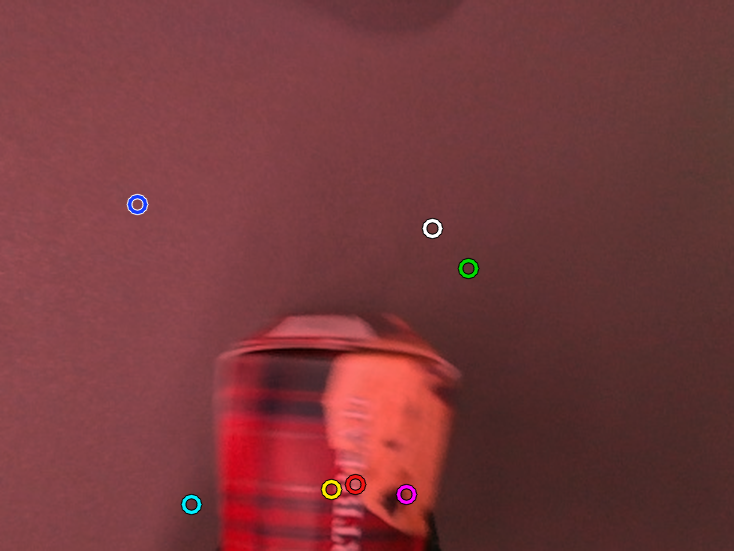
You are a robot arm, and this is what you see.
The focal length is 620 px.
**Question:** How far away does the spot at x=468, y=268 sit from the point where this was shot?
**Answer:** 0.204 m

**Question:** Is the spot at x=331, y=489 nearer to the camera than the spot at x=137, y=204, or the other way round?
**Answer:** The spot at x=331, y=489

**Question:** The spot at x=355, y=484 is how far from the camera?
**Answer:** 0.102 m

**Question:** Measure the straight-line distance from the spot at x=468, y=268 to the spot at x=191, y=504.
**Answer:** 0.114 m

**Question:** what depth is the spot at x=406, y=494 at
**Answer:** 0.106 m

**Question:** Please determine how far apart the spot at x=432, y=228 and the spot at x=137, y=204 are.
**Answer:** 0.089 m

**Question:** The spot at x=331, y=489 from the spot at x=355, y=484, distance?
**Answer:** 0.004 m

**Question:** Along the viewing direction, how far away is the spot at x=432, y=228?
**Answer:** 0.201 m

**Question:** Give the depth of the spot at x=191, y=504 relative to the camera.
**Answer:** 0.181 m

